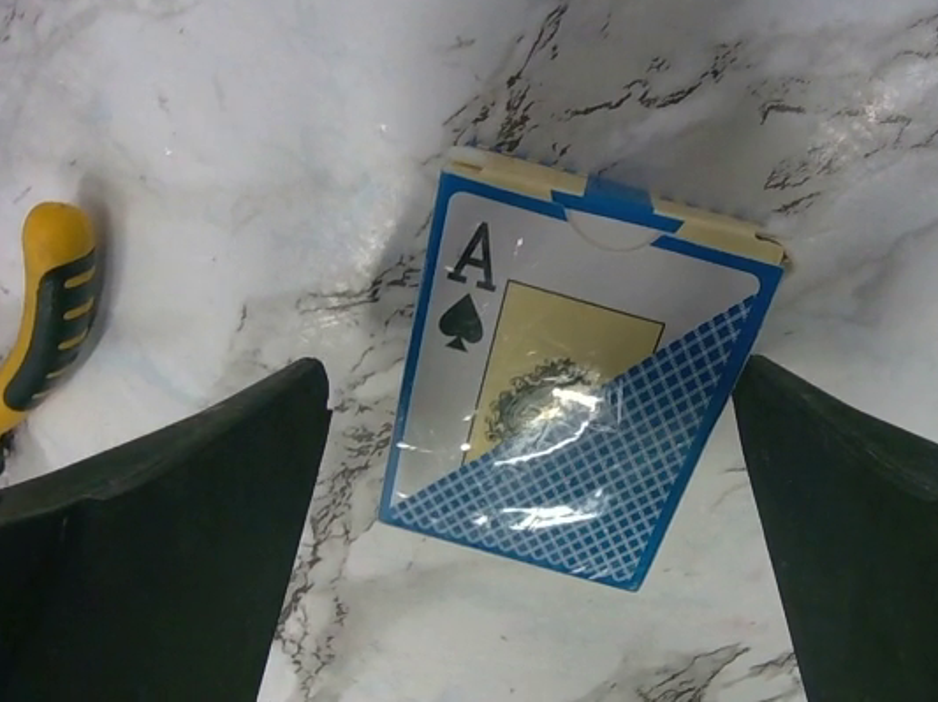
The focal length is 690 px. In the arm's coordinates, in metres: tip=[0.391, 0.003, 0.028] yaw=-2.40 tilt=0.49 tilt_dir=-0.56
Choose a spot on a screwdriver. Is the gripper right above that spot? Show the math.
Screwdriver: pixel (57, 240)
Going straight down, the gripper lands at: (530, 375)
Gap right in the image ≈ -0.103 m
Gap up in the image ≈ 0.029 m
Image right, in the arm's axes = (cos(yaw), sin(yaw)) = (cos(-2.40), sin(-2.40)) = (-0.737, -0.675)
Image up, in the arm's axes = (-sin(yaw), cos(yaw)) = (0.675, -0.737)
Move = gap right × image right + gap up × image up = -0.103 × (-0.737, -0.675) + 0.029 × (0.675, -0.737) = (0.095, 0.048) m
New position = tip + move = (0.391, 0.003) + (0.095, 0.048) = (0.486, 0.051) m
Distance to move = √(0.095² + 0.048²) = 0.106 m
Lined up (within 0.02 m)? 0.106 ≥ 0.02, so no
